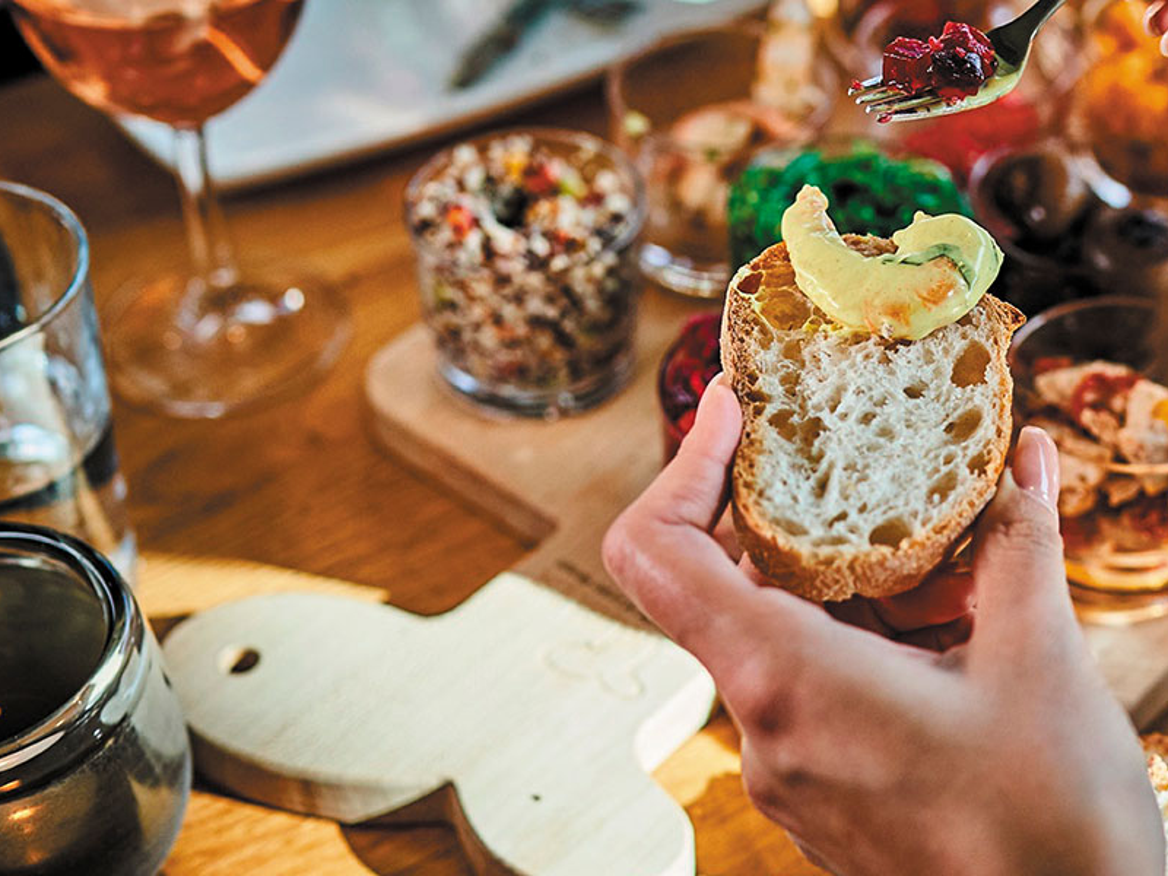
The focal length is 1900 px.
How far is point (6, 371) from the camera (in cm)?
45.3
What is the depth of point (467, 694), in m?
0.440
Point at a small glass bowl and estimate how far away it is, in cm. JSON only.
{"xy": [1129, 498], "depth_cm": 44.7}
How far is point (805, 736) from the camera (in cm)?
33.6
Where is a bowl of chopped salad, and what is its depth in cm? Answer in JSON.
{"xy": [529, 267], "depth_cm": 47.5}
